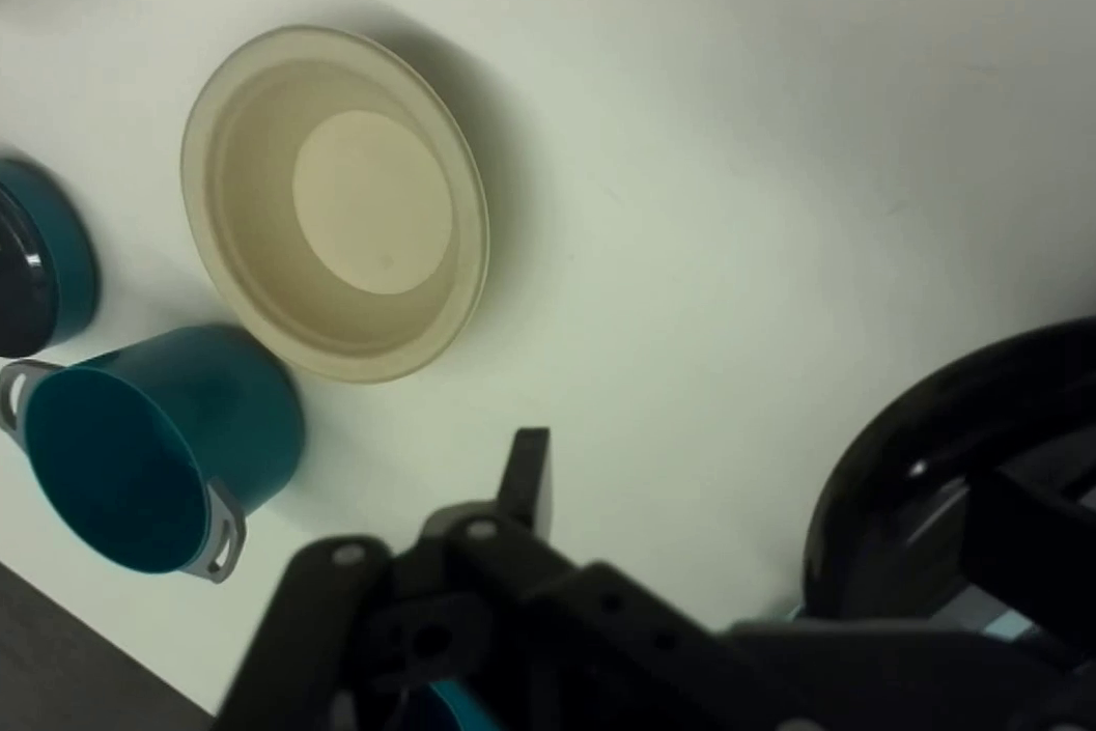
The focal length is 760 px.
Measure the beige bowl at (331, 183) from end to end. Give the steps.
Real size ≈ 15.6 cm
Opposite edges: (253, 40), (417, 368)
Size in the image = √((417 − 253)² + (368 − 40)²) = 367 px
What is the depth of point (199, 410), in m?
0.368
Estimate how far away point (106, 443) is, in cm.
42.5
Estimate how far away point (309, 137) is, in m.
0.371
